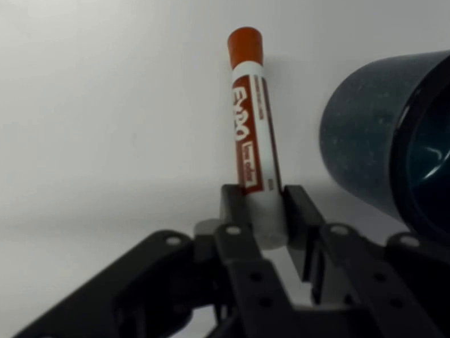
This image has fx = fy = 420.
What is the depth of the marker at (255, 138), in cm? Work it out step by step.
Real span: about 1.7 cm
Endpoints: (236, 141), (273, 136)
Apparent span = sqrt((273 - 236)^2 + (141 - 136)^2) = 37 px
Depth = focal length * real span / apparent span = 420 * 1.7 / 37 = 19.3 cm
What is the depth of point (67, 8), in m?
0.25
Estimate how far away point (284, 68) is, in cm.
26.3
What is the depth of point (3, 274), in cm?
27.2
